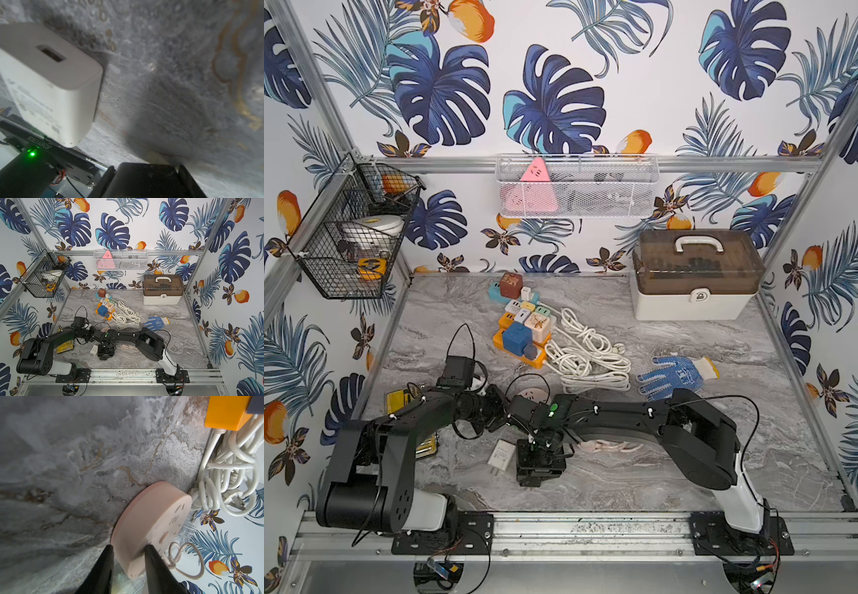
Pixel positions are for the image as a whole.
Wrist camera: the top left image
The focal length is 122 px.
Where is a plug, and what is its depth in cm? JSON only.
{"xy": [40, 77], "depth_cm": 4.9}
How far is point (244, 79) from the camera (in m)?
0.048
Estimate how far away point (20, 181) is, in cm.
16.0
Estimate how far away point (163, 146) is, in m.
0.088
